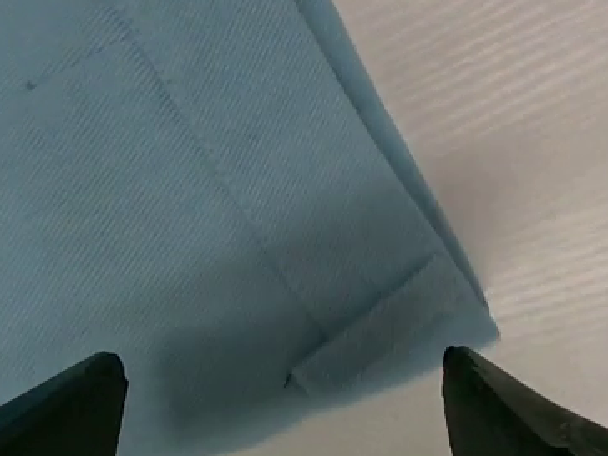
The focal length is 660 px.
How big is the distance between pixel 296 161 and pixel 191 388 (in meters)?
0.089

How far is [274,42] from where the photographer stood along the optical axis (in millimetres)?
192

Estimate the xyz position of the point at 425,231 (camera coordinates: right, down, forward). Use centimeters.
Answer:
(3.6, 0.1, 19.9)

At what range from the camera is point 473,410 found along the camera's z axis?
120mm

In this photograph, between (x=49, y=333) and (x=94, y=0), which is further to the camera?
(x=49, y=333)

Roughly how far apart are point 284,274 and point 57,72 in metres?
0.093

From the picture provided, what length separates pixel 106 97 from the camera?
0.204 meters

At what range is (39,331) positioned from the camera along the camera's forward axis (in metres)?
0.232

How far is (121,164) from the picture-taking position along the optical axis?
0.210 metres

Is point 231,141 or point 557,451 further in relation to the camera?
point 231,141

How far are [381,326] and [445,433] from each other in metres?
0.047

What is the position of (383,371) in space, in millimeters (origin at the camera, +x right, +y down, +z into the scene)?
(26, 47, 213)

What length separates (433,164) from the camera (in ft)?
0.640

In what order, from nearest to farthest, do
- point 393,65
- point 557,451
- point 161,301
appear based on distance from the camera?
1. point 557,451
2. point 393,65
3. point 161,301

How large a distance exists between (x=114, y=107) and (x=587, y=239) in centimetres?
14.7

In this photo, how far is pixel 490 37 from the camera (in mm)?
183

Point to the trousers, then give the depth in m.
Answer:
[19,124], 0.211 m

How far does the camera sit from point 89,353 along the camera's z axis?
0.757 ft
